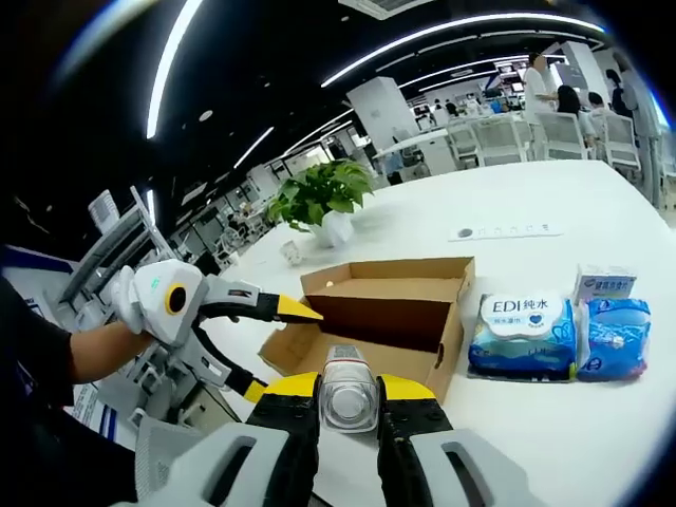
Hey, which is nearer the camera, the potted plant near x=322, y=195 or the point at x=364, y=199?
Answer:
potted plant near x=322, y=195
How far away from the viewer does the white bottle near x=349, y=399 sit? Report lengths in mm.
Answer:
89
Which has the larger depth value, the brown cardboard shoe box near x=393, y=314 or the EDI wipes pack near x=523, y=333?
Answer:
brown cardboard shoe box
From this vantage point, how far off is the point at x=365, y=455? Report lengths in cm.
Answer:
21.6
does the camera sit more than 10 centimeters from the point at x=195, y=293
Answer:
Yes
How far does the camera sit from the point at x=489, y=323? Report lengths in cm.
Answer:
22.3
